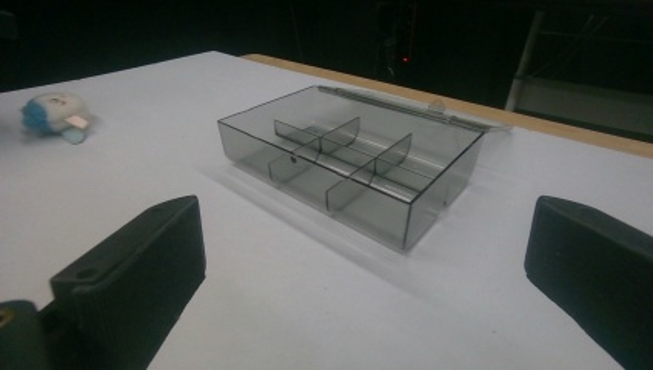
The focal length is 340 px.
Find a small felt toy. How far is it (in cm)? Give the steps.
Pixel: (56, 111)
Edges: (51, 133), (62, 93)
Span in the image = sqrt((62 - 51)^2 + (133 - 93)^2) = 41 px
Actual span: about 4.5 cm
Distance = focal length * actual span / span in the image = 340 * 4.5 / 41 = 37.3 cm
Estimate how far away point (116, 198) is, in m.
0.263
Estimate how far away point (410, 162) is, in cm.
29.7
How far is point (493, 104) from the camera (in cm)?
172.3
